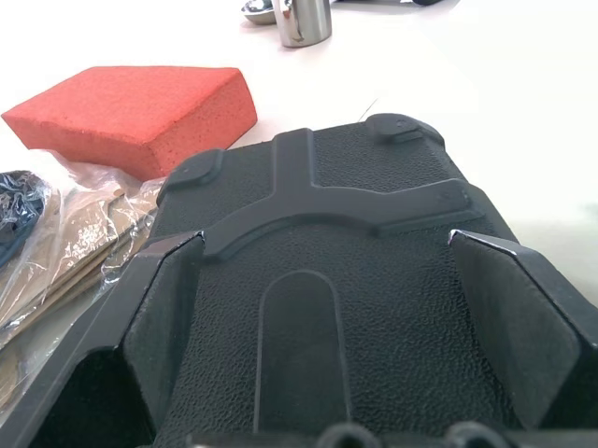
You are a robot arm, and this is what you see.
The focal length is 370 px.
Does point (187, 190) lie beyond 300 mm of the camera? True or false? false
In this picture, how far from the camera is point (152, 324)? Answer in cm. about 6.5 cm
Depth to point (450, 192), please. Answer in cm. about 13.0 cm
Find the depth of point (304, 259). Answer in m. about 0.119 m
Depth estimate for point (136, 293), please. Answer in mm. about 65 mm
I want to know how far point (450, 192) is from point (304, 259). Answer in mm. about 57 mm
